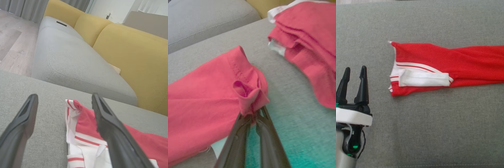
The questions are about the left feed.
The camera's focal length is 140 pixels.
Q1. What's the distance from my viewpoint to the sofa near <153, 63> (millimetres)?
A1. 863 mm

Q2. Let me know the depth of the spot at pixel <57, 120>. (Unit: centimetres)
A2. 26.0 cm

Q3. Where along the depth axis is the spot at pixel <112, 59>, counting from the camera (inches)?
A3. 48.8 in

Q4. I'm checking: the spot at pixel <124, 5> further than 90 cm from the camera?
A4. Yes

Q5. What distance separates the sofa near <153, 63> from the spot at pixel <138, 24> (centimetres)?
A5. 93.8 cm

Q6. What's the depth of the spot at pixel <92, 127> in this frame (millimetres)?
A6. 242 mm

